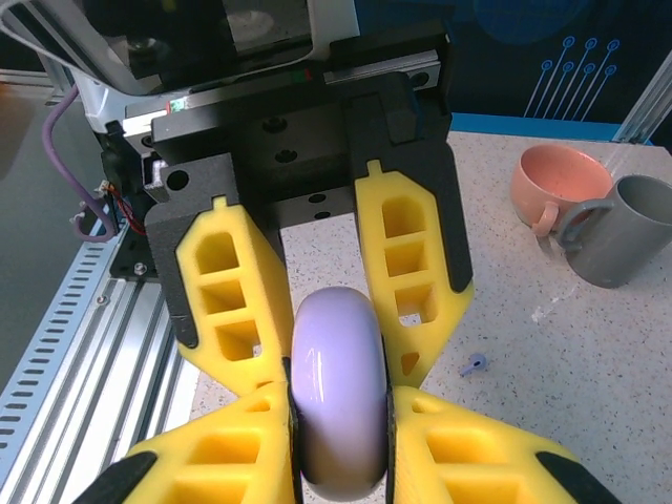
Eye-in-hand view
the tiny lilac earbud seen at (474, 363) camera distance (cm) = 41.5
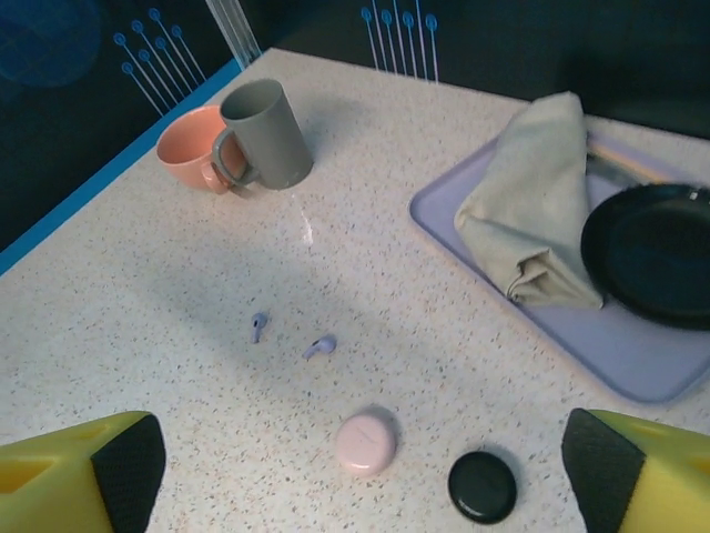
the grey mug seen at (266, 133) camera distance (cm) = 50.5
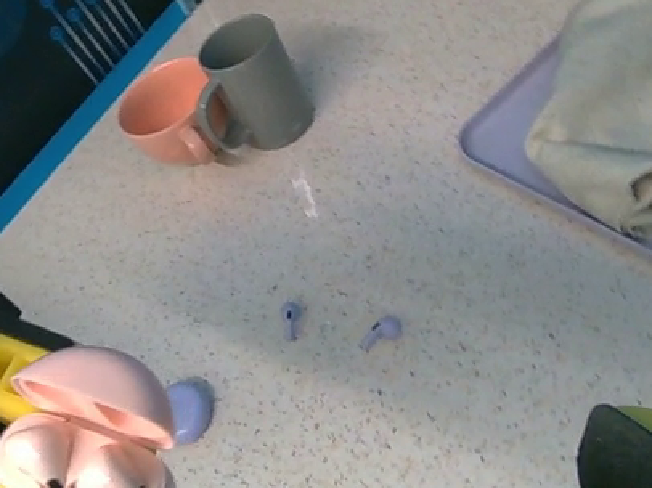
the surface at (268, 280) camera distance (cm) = 55.6
